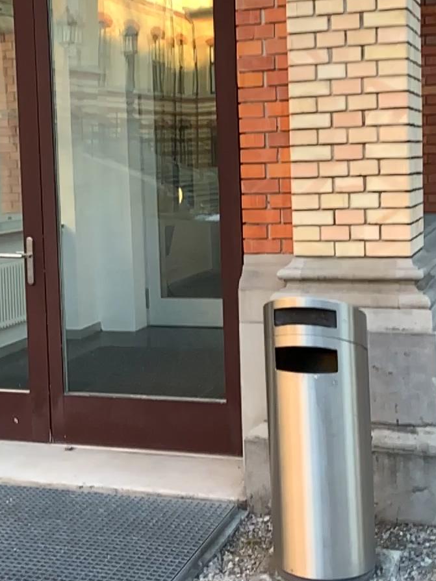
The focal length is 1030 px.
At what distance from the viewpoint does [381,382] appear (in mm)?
4418

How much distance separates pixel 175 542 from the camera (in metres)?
4.14

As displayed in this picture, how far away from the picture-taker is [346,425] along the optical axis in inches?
150

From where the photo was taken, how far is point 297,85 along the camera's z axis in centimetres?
451

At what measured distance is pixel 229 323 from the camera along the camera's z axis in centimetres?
489

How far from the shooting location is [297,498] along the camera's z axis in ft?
12.5

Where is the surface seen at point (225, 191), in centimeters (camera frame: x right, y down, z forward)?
(3, -46, 484)

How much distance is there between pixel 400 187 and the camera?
174 inches

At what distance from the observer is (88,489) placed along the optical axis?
4.86 m

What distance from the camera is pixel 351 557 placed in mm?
3879

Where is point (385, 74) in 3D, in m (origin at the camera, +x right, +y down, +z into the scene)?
(0.71, -0.91, 4.37)
